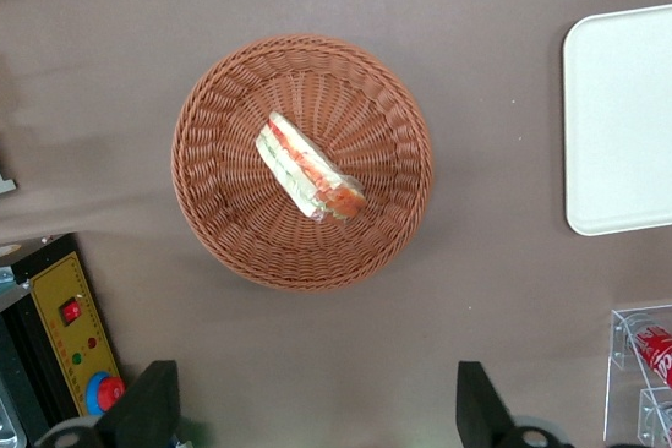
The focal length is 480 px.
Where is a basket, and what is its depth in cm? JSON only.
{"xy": [219, 211], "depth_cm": 58.0}
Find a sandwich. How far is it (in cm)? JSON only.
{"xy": [307, 169], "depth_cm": 48.6}
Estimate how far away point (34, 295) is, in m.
0.519
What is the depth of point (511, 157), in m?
0.587
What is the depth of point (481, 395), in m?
0.123
